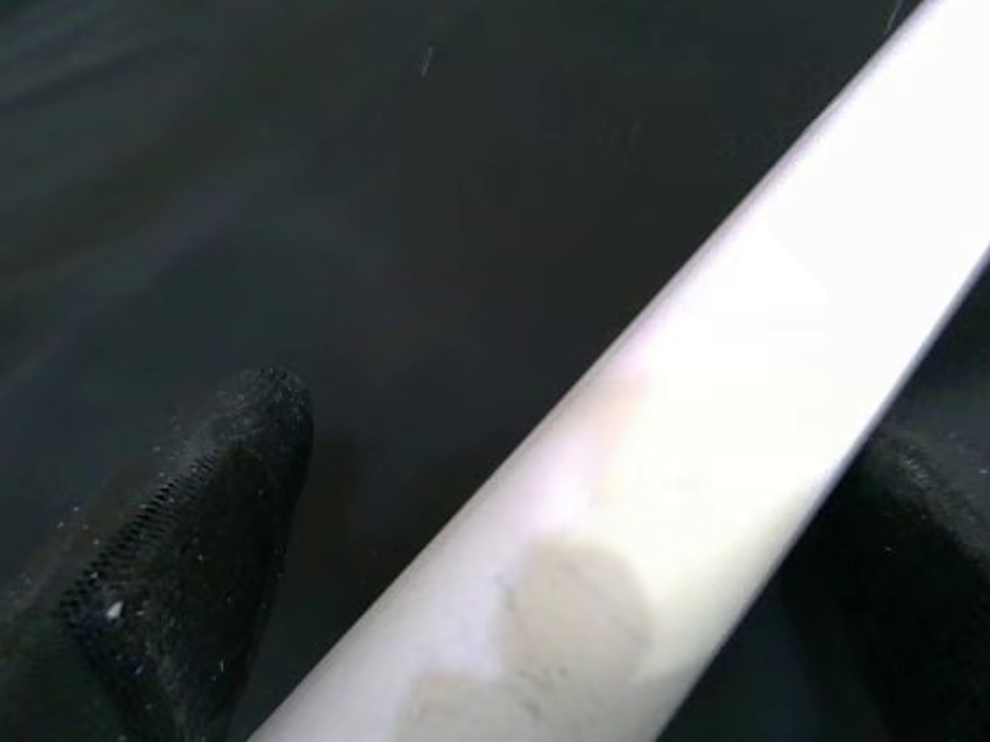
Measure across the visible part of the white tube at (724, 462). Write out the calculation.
Real span: about 3.0 cm
Edge pixels: (606, 355), (799, 531)
Apparent span = sqrt((799 - 606)^2 + (531 - 355)^2) = 261 px
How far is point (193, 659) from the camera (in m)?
0.071
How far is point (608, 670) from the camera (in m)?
0.068
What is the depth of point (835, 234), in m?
0.088
